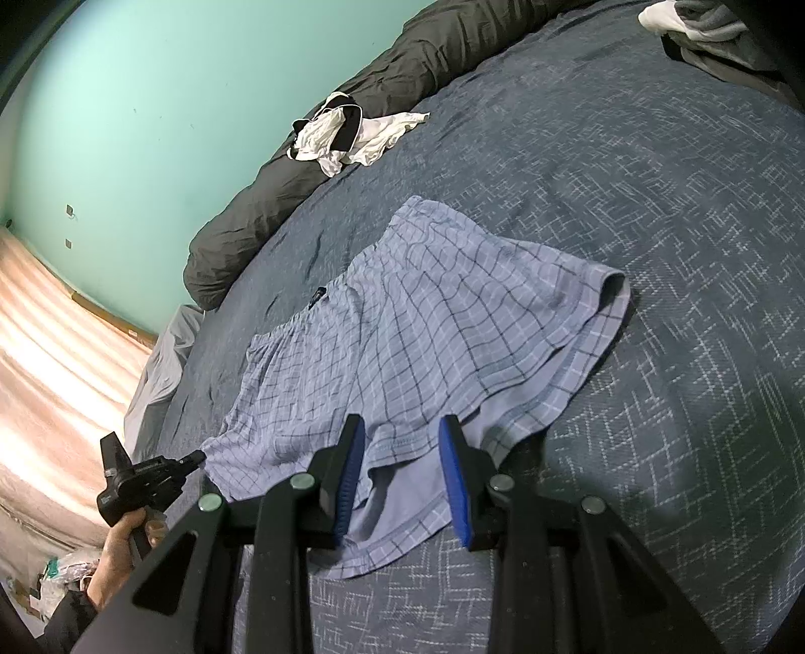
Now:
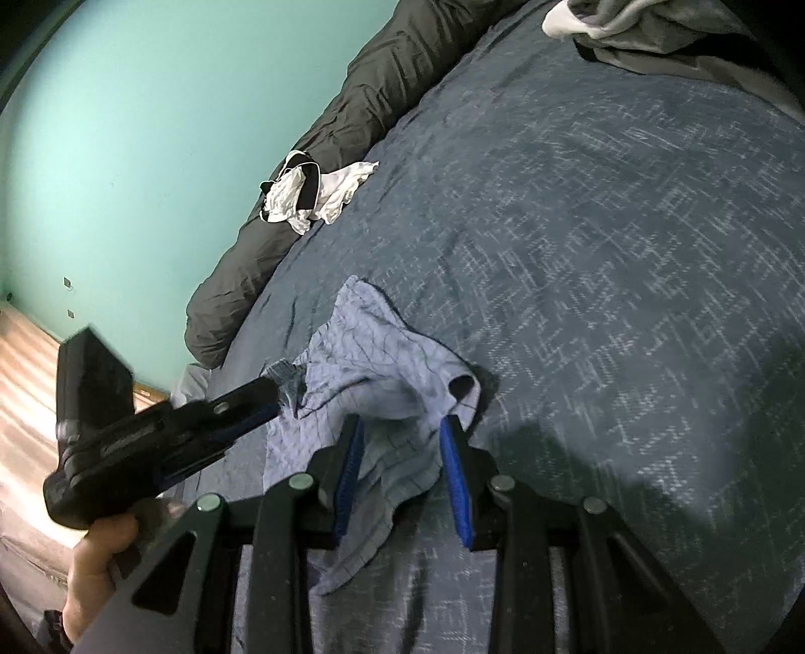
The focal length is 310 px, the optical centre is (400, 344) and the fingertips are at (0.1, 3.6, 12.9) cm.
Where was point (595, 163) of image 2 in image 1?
[699, 132]
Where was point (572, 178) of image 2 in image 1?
[680, 137]
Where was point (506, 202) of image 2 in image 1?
[613, 144]
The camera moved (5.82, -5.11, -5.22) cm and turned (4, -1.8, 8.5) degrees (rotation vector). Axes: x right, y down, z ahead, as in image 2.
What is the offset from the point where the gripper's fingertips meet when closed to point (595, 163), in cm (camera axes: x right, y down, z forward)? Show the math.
Match in image 1: (699, 132)
Lens distortion: too large to triangulate
Depth ≈ 15.1 cm
Right of the camera ≈ 13.2 cm
Down from the camera ≈ -12.2 cm
Offset = (right, down, depth) - fingertips = (13.2, -12.2, 15.1) - (0.1, 3.6, 12.9) = (13.1, -15.8, 2.2) cm
Would the fingertips close on that exact spot? no
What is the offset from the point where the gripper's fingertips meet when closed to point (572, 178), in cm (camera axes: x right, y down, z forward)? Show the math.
Match in image 1: (680, 137)
Lens distortion: too large to triangulate
Depth ≈ 16.5 cm
Right of the camera ≈ 11.7 cm
Down from the camera ≈ -11.3 cm
Offset = (right, down, depth) - fingertips = (11.7, -11.3, 16.5) - (0.1, 3.6, 12.9) = (11.6, -14.9, 3.6) cm
Would the fingertips close on that exact spot? no
